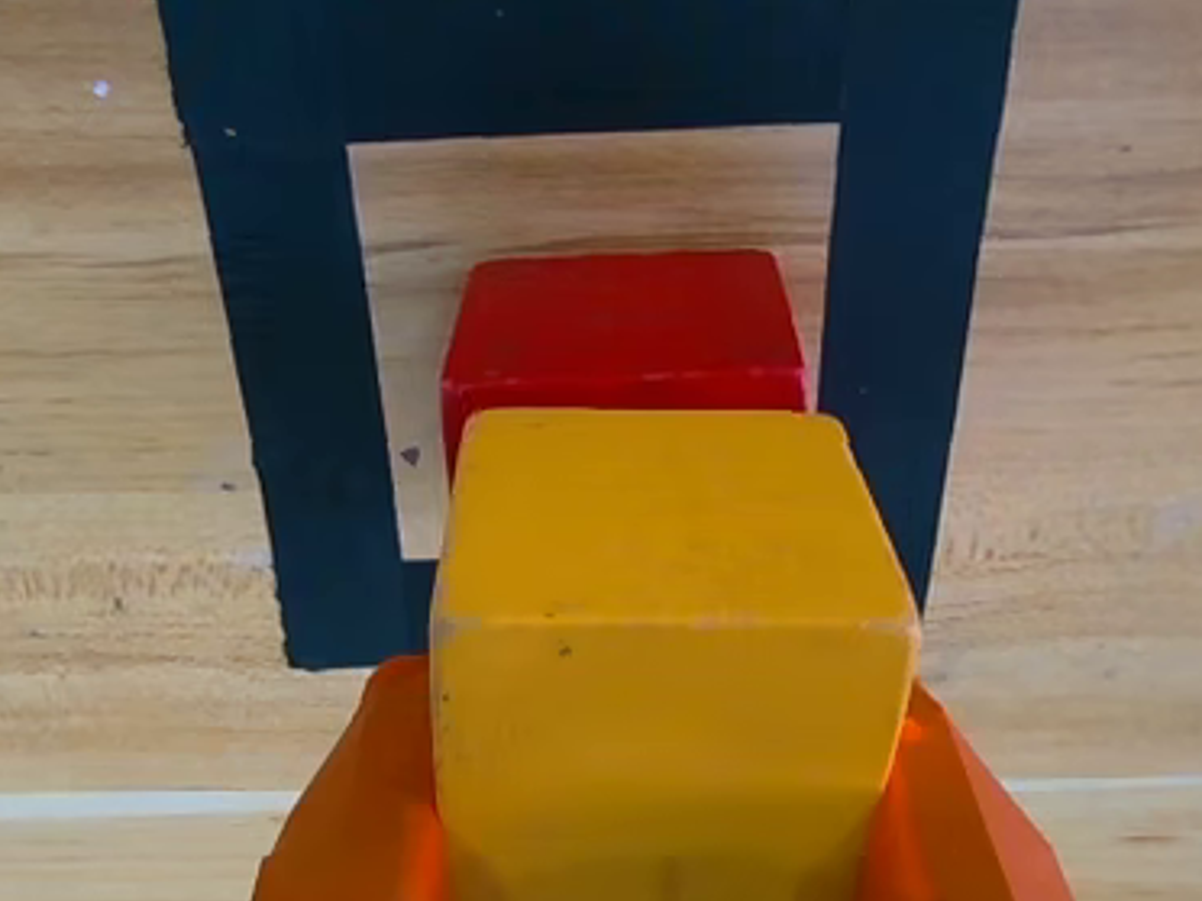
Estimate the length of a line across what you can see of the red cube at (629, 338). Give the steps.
True size ≈ 4.1 cm
Edge pixels: (443, 366), (794, 314)
Apparent size = √((794 − 443)² + (366 − 314)²) = 355 px
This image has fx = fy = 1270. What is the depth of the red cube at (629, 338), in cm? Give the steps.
Distance from the camera = focal length × true size / apparent size = 1270 × 4.1 / 355 = 14.7 cm
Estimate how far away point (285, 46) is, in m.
0.153
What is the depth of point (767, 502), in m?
0.114
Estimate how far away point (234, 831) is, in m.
0.229
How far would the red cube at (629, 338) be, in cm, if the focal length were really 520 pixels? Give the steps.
Distance from the camera = focal length × true size / apparent size = 520 × 4.1 / 355 = 6.0 cm
